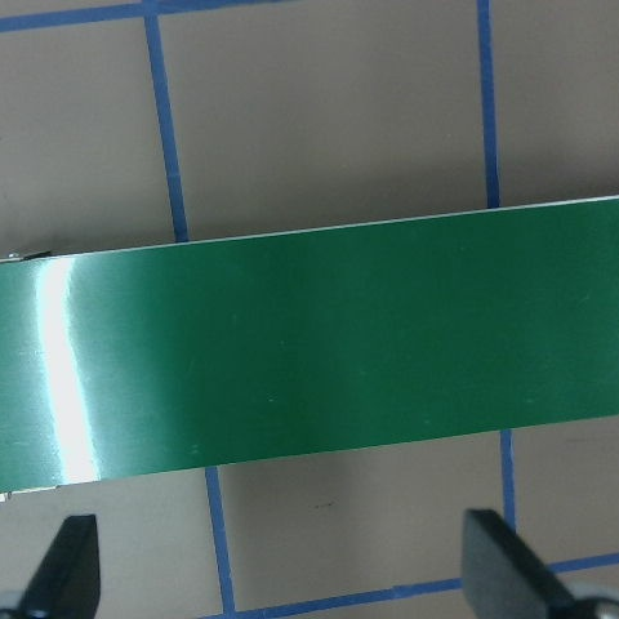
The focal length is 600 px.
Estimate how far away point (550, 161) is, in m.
0.462
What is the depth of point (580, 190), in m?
0.466
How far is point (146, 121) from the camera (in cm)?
44.0
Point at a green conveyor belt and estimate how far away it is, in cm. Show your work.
Pixel: (43, 373)
Edge pixels: (244, 239), (270, 457)
Span in the image = sqrt((270 - 244)^2 + (457 - 239)^2) = 220 px
Physical span: about 14.9 cm
Distance = focal length * physical span / span in the image = 600 * 14.9 / 220 = 40.6 cm
